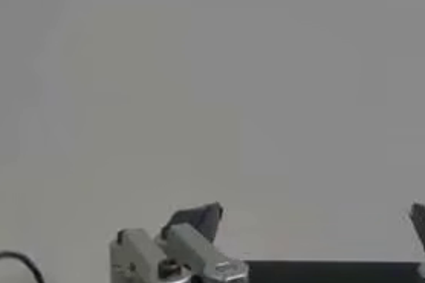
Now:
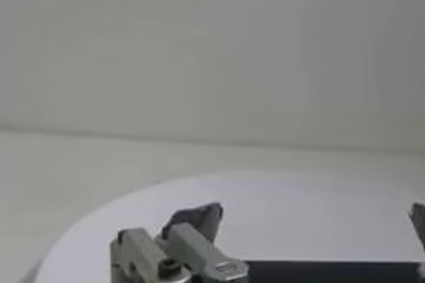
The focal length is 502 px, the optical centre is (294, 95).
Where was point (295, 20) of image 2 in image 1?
out of view
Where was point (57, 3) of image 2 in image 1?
[154, 211]
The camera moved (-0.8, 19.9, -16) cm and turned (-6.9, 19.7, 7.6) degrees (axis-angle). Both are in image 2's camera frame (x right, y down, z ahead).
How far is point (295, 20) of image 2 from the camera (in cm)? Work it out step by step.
Same point in image 1: out of view, so can't triangulate
Depth: about 63.4 cm
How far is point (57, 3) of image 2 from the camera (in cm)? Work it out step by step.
Same point in image 1: (154, 211)
Lens distortion: small
With the camera's turn undone = (154, 211) rotated by (6.9, -19.7, -7.6) degrees = (-38, 195)
Parallax in y = 195 - 3 = 192 px
Pixels from centre = 195 - 95 = 100 px
Depth = (focal length * move down - pixels from centre * move ahead) / parallax = (502 * 19.9 - 100 * (-16)) / 192 = (9989.8 - (-1600)) / 192 = 11589.8 / 192 = 60.4 cm
